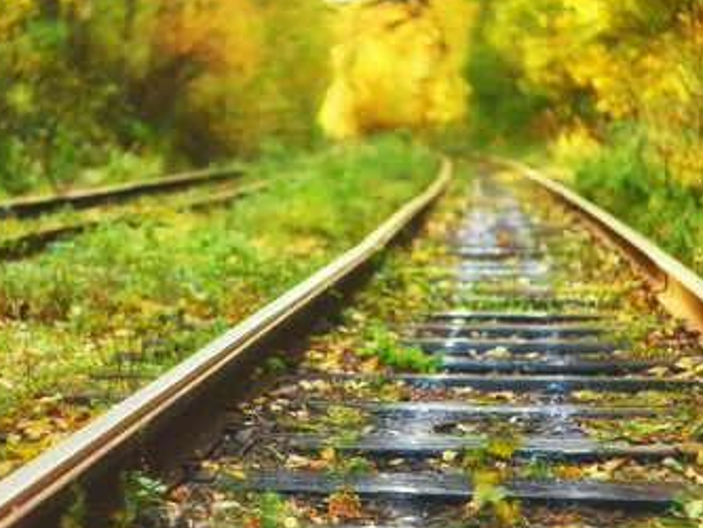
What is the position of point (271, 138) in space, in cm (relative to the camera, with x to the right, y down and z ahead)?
(-244, -382, 3546)

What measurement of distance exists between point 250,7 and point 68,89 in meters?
7.91

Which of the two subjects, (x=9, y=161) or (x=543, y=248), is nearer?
(x=543, y=248)

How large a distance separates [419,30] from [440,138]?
5292mm

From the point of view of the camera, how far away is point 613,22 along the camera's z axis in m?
14.9

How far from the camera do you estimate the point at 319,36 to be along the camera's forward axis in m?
36.2

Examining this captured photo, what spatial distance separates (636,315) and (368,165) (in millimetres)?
18763

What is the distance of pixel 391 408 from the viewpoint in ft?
15.5

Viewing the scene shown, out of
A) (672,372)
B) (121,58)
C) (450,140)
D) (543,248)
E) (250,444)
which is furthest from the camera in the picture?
(450,140)

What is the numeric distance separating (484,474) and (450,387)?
5.72ft

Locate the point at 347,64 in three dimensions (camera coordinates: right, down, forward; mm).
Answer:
(-221, -10036, 58888)

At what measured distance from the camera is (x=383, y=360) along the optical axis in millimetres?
5777

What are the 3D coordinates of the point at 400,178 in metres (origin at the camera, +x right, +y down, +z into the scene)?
(1.00, -1.76, 24.16)

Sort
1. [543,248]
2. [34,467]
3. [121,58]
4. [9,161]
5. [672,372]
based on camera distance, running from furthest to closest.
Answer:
1. [121,58]
2. [9,161]
3. [543,248]
4. [672,372]
5. [34,467]

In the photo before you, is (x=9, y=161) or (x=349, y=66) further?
(x=349, y=66)

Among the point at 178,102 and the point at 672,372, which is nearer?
the point at 672,372

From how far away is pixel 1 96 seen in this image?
58.6 feet

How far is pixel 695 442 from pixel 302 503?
62.1 inches

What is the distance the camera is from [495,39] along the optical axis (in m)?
30.5

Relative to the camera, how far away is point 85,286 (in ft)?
24.4

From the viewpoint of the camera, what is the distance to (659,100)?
15624 mm

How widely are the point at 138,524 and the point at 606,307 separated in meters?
5.10

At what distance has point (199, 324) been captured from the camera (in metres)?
6.67
